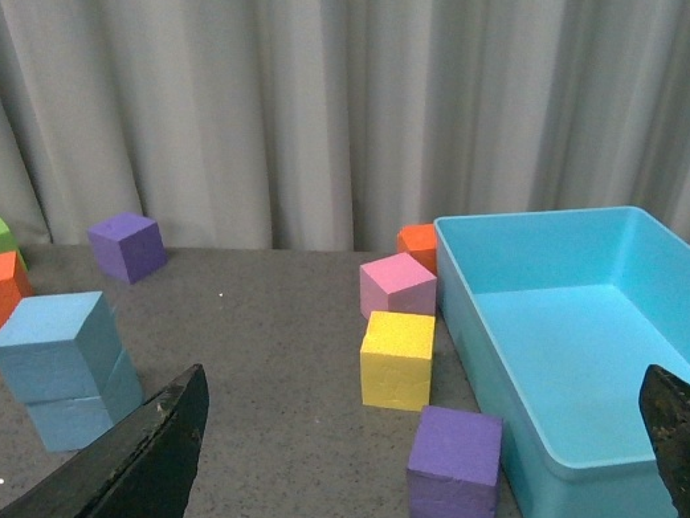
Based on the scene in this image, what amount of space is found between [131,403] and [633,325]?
50.4 cm

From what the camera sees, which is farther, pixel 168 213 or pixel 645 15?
pixel 168 213

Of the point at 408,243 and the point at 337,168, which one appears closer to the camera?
the point at 408,243

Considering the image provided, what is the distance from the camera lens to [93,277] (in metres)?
0.680

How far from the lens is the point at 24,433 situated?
45.9 centimetres

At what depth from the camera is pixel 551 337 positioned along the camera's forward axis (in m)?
0.541

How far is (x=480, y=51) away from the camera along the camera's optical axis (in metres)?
0.648

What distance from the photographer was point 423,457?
34.5 centimetres

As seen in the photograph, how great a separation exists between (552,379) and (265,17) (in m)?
0.508

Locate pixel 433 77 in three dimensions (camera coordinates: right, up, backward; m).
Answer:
(0.104, 0.213, -0.614)

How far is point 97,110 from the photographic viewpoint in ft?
2.098

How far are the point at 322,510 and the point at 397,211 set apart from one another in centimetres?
43.7

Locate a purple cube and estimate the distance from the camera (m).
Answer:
(454,470), 0.336 m

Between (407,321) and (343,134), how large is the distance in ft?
0.943

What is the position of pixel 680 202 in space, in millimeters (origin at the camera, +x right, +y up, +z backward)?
(430, 73, -652)

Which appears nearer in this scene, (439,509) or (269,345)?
(439,509)

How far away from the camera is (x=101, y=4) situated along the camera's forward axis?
0.603m

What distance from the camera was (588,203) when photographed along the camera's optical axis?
2.306 ft
